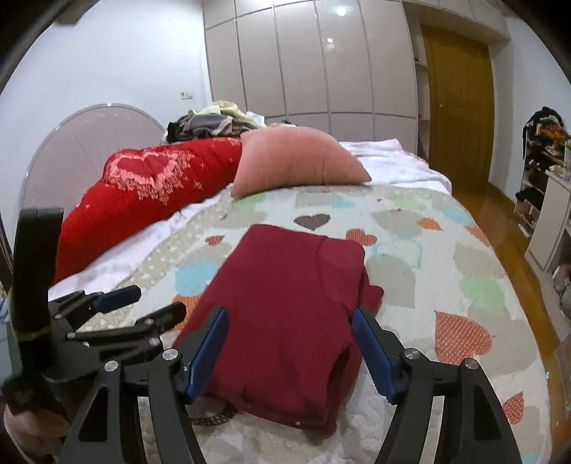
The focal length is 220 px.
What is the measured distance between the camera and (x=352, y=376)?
168 millimetres

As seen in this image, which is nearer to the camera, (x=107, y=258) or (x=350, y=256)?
(x=350, y=256)

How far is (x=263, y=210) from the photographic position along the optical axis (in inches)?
21.44

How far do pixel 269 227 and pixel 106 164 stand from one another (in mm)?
708

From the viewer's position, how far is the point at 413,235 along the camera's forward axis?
0.373 m

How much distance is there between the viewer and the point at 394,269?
0.313m

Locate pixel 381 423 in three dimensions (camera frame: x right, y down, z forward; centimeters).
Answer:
(8.5, 15.3, 14.1)

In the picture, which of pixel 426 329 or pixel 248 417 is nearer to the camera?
pixel 248 417

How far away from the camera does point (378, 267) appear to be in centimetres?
32.3

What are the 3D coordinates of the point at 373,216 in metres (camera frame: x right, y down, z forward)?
(0.189, -0.078, 0.450)

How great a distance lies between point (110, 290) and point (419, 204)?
73.7cm

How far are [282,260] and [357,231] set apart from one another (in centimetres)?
21.2

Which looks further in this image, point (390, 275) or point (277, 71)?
point (277, 71)

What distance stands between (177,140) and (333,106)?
1.429m

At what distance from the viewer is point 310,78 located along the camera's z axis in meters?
1.554

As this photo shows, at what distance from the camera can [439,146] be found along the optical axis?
196.9cm

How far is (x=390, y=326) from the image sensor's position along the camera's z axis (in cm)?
23.3

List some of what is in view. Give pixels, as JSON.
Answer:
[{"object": "wooden door", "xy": [460, 110]}]
